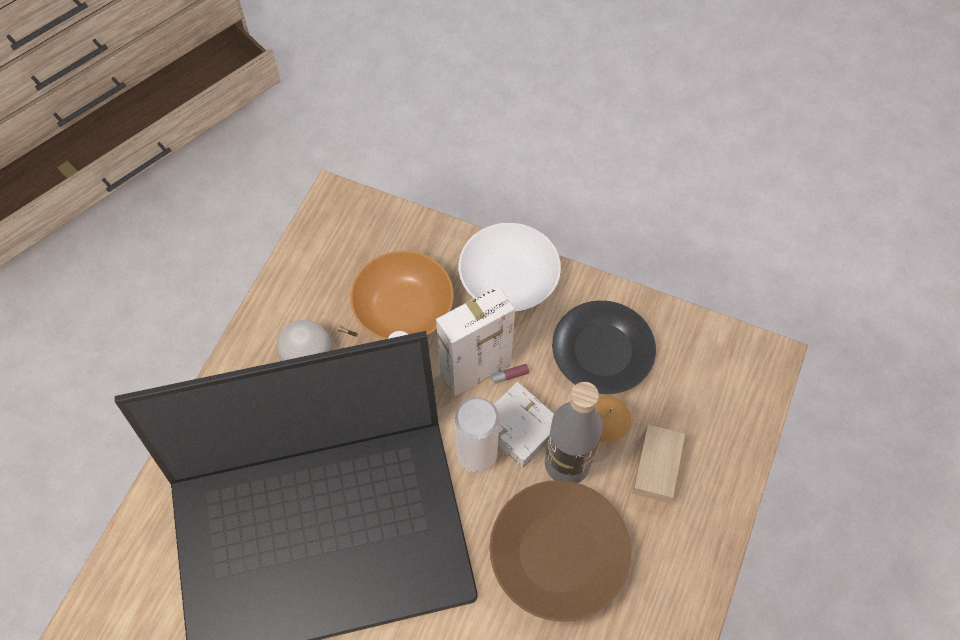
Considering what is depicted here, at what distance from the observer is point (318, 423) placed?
47.92 inches

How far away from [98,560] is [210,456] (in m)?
0.19

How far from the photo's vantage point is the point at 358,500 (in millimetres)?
1247

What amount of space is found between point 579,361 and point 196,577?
1.849ft

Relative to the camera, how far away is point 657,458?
125.9 centimetres

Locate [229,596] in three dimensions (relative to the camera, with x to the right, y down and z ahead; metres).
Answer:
(-0.303, 0.334, 1.193)

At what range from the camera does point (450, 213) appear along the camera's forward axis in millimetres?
2332

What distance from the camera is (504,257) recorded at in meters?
1.42

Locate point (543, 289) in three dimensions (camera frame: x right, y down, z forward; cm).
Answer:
(8.9, -4.3, 138.0)

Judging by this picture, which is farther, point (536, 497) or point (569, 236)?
point (569, 236)

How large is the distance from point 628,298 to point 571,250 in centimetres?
90.5

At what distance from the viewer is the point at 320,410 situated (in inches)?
46.98

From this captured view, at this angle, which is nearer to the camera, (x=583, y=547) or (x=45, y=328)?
(x=583, y=547)

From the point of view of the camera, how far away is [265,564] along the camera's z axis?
47.61 inches

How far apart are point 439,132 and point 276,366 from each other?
56.73 inches

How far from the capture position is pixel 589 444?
1.14m

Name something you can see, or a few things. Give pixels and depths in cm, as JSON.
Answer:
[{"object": "box", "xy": [522, 424], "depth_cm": 127.3}]

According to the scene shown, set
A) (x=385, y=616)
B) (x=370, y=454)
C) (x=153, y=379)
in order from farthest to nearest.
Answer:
(x=153, y=379)
(x=370, y=454)
(x=385, y=616)
